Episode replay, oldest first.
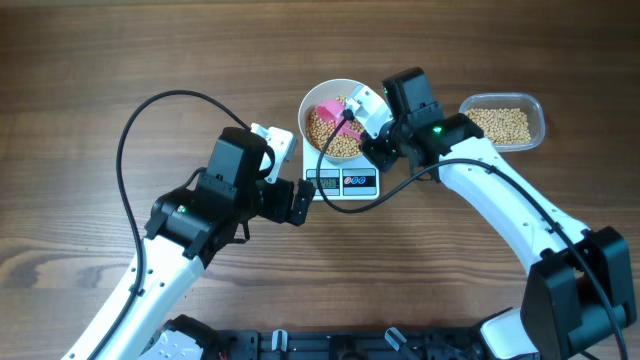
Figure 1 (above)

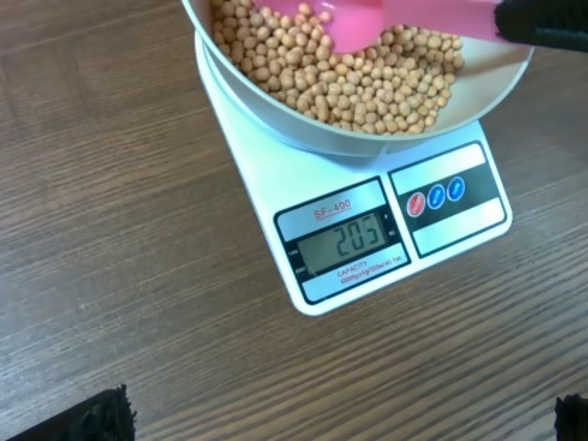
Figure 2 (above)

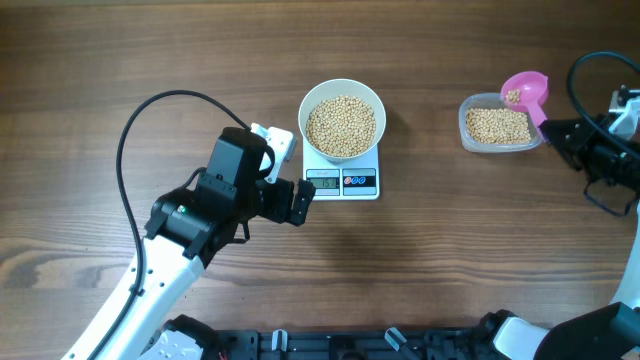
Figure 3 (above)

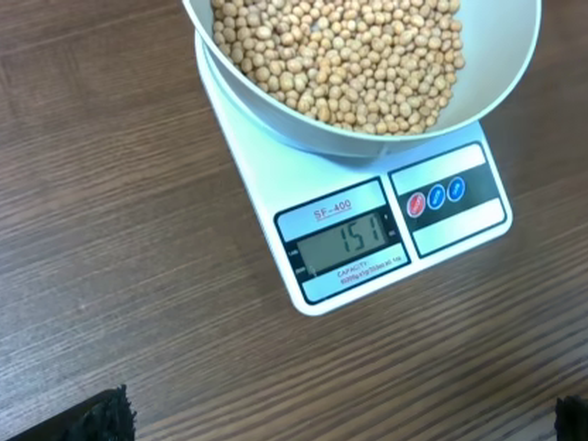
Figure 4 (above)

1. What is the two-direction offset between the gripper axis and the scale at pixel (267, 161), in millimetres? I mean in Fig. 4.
Left 49 mm, up 7 mm
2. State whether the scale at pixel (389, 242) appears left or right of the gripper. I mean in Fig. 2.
Right
